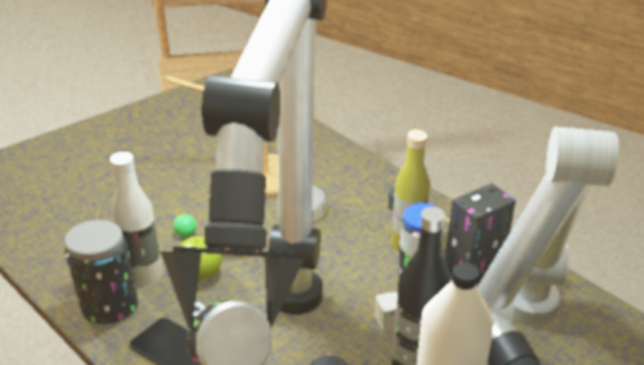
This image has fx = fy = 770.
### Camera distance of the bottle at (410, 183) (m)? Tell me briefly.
1.30 m, roughly.

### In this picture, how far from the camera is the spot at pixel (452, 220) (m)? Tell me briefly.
Somewhere near 1.25 m.

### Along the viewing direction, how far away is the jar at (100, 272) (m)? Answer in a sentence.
It's roughly 1.18 m from the lens.

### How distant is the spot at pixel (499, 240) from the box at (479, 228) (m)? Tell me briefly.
approx 0.07 m

